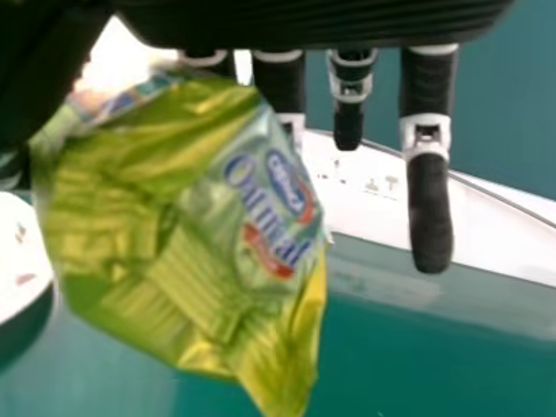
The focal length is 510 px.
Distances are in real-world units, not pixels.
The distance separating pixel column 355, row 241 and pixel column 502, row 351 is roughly 22 centimetres.
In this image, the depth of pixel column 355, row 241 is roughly 56 centimetres.
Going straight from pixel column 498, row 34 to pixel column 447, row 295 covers 36 centimetres.
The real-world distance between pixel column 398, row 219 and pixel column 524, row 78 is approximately 27 centimetres.
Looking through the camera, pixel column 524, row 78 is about 61 centimetres away.
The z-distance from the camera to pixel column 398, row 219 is 57 centimetres.
